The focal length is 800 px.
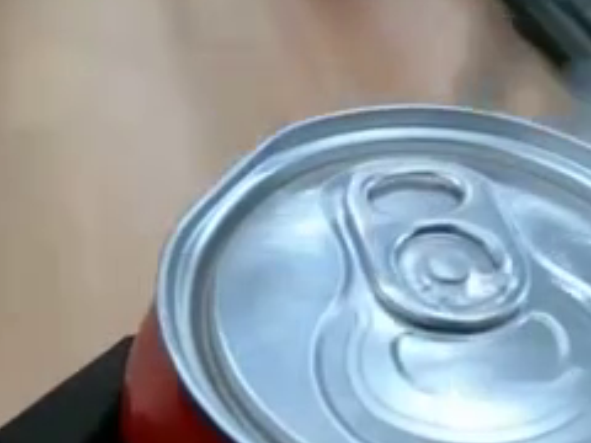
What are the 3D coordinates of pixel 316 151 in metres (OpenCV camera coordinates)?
(0.003, -0.008, 0.091)

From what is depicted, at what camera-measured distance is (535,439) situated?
0.068 m

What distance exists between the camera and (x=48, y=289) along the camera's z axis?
325mm

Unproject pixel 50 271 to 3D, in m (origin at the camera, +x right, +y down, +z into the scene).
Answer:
(-0.101, 0.021, 0.333)

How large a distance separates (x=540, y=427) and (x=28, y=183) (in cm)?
33.5

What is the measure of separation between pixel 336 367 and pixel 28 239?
296 millimetres

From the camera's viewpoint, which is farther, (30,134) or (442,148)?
(30,134)

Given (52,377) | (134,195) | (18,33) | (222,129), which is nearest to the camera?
(52,377)

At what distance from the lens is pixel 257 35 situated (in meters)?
0.491

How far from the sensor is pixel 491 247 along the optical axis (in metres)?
0.081

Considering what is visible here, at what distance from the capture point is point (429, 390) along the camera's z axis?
71 millimetres

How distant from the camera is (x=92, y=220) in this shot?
35.8 centimetres

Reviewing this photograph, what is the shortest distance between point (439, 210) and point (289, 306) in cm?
2.0

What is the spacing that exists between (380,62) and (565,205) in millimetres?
414

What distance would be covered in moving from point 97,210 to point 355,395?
30.7 centimetres

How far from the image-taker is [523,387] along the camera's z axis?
0.234ft

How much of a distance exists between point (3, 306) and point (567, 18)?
0.416 meters

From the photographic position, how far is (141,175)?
1.260 ft

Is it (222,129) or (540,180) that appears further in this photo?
(222,129)

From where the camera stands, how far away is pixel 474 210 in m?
0.084

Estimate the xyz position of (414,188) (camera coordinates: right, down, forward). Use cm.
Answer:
(1.3, -0.4, 8.7)

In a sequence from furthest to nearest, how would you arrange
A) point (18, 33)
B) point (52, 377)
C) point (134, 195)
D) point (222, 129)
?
point (18, 33)
point (222, 129)
point (134, 195)
point (52, 377)

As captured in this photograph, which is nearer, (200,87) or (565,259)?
(565,259)
